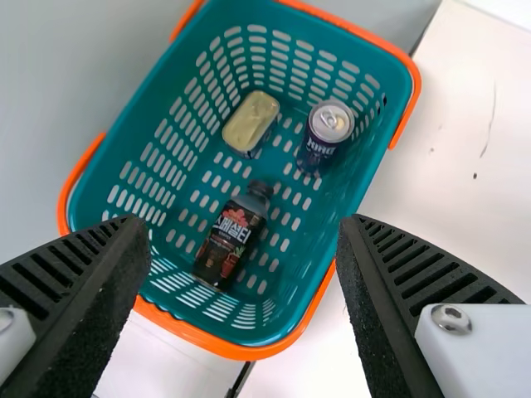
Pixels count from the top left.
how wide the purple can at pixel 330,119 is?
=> Probably around 1.8 inches.
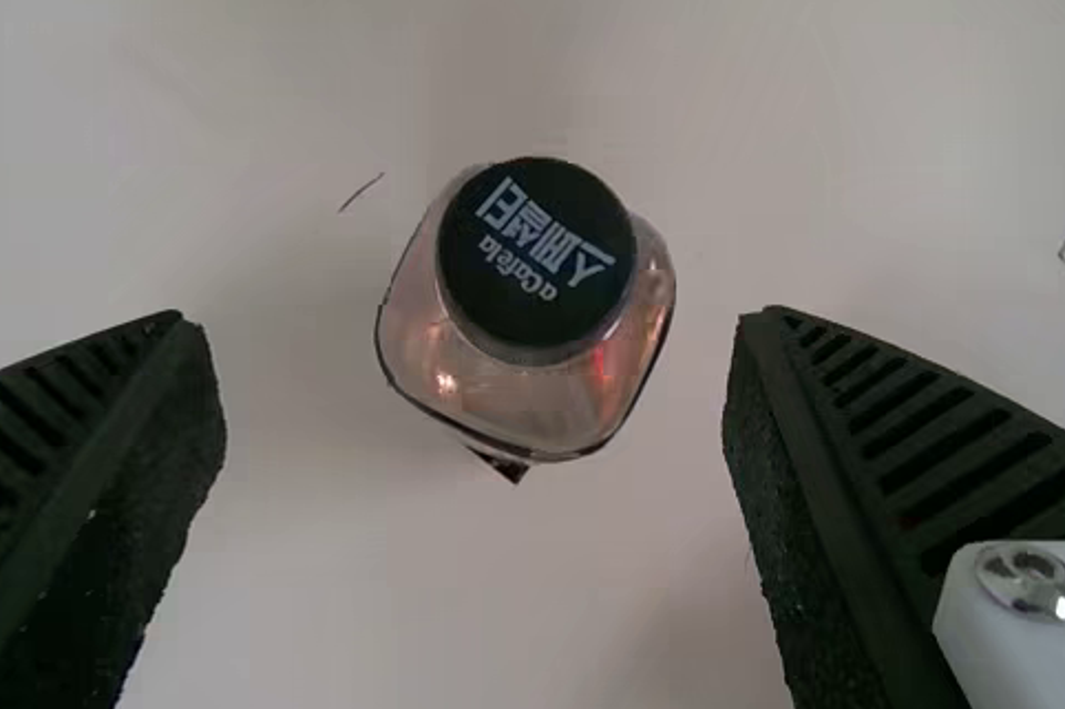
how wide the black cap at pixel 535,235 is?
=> Probably around 1.4 inches.
